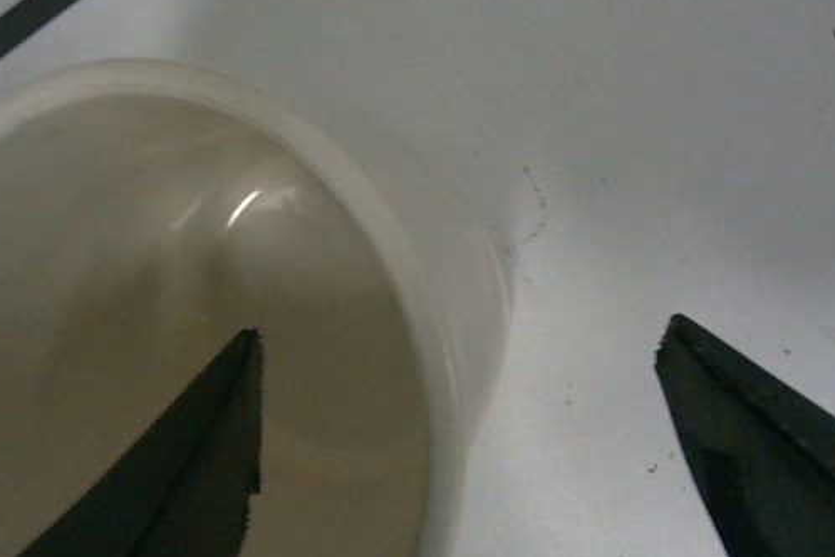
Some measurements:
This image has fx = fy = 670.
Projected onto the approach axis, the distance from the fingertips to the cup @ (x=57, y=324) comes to 2.6 centimetres.
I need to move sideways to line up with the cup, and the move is 7.2 centimetres to the left.
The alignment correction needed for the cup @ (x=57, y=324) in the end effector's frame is 7.2 centimetres to the left and 2.2 centimetres down.
